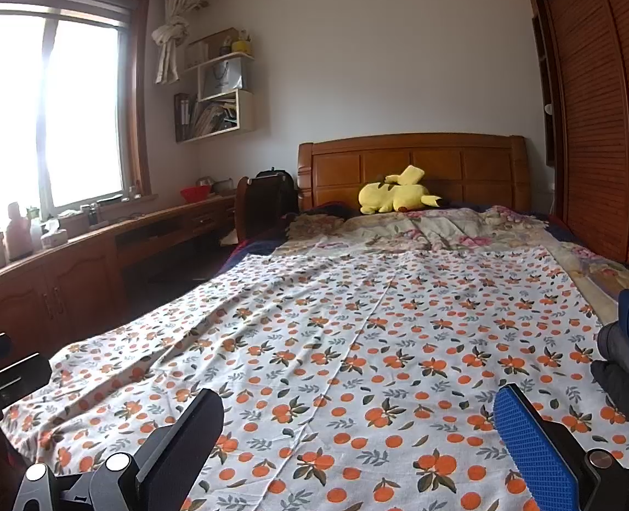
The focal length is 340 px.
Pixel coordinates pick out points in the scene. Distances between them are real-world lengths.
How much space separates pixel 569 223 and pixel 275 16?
243.3cm

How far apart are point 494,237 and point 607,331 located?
1078mm

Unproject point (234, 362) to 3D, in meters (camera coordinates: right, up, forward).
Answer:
(-0.157, -0.201, 0.612)

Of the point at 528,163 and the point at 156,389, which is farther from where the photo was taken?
the point at 528,163

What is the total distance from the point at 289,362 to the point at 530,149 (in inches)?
81.46

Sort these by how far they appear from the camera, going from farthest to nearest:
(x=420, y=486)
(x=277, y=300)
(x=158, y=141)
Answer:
(x=158, y=141) > (x=277, y=300) > (x=420, y=486)

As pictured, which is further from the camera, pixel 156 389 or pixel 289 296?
pixel 289 296

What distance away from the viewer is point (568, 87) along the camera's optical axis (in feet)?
3.852

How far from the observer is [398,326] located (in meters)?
0.682

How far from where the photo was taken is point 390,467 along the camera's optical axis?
1.021 ft

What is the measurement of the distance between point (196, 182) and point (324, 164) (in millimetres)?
1046

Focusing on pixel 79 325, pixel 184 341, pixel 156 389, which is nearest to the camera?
pixel 156 389

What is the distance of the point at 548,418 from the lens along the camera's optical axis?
33.1 cm

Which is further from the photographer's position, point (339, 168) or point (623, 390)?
point (339, 168)

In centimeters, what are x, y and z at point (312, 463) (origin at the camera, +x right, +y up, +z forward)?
(-0.9, -24.1, 34.2)

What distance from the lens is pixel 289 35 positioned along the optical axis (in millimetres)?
2102

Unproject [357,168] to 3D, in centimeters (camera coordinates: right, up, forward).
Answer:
(26.6, 56.2, 210.9)

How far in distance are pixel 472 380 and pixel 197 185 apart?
2463mm

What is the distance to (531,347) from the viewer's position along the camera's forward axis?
50.7 cm

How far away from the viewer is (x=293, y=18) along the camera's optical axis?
6.755ft

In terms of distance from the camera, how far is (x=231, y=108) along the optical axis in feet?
7.181

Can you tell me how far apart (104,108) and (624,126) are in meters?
2.718

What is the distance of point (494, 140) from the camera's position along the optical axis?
181.7 centimetres
